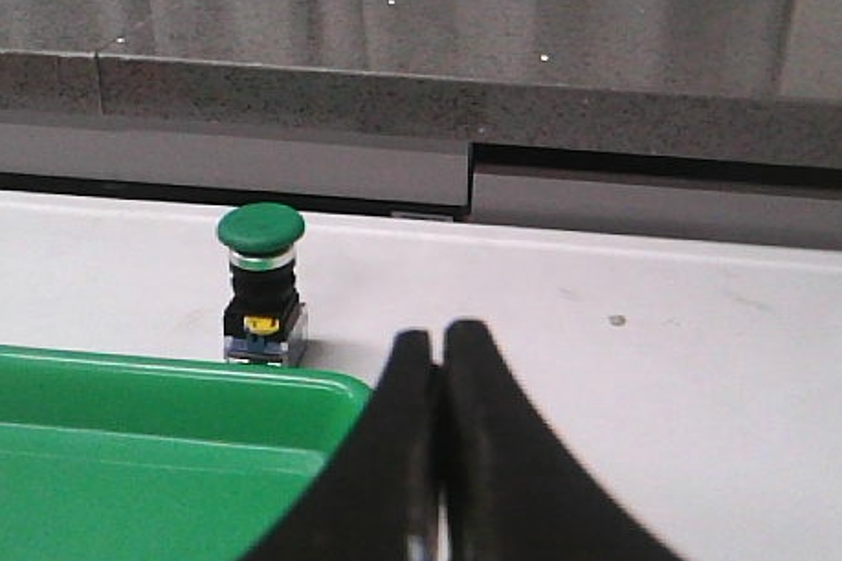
[request] Where does the green tray near (x=24, y=475) sit laterally compared with the fingertips?
Options: 6.5 inches right | 6.5 inches left
[reply] 6.5 inches left
[request] how much further does the gripper need to advance to be level with the green button near (x=261, y=228)
Options: 18.3 inches | 10.1 inches
[reply] 10.1 inches
[request] Relative to the gripper, how far over to the left or right is the green button near (x=261, y=228)?
Options: 3.1 inches left | 3.1 inches right
[reply] 3.1 inches left
[request] Please tell me how far I should go up or down in the gripper frame to center on the green tray near (x=24, y=475).
Options: 6.9 inches up | 6.9 inches down
[reply] 6.9 inches down
